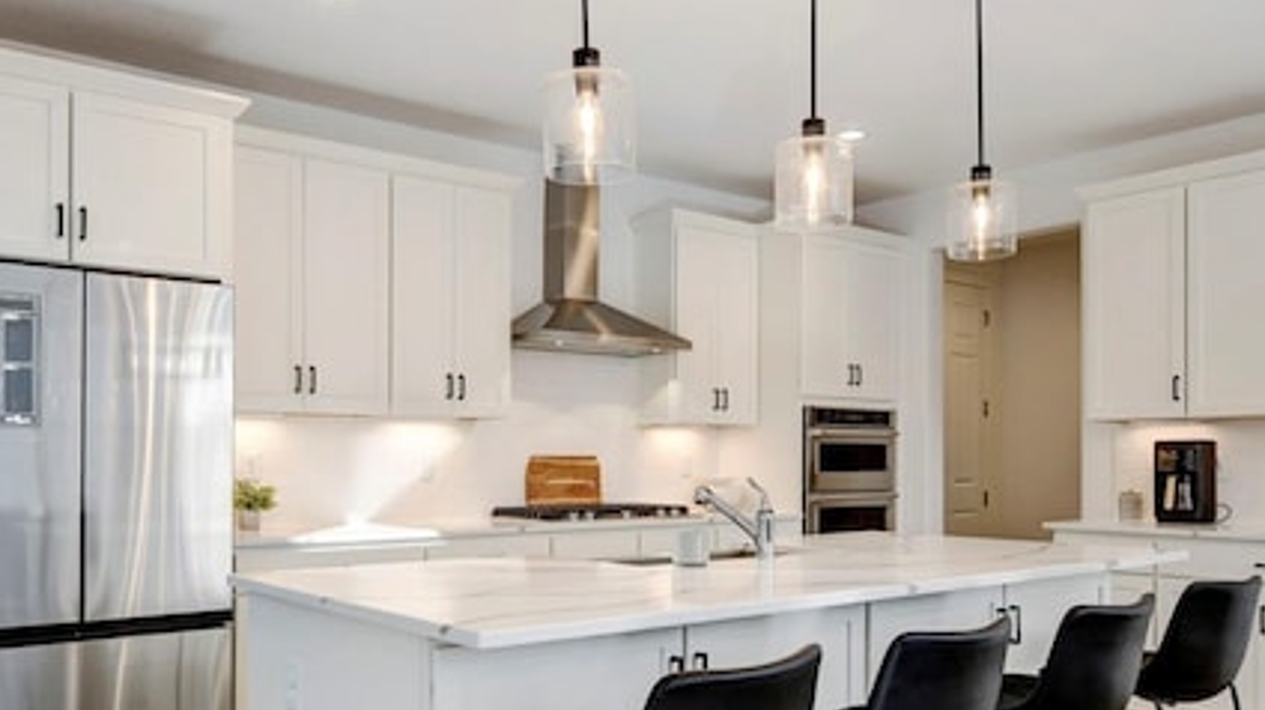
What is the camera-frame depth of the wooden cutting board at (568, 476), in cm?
566.4
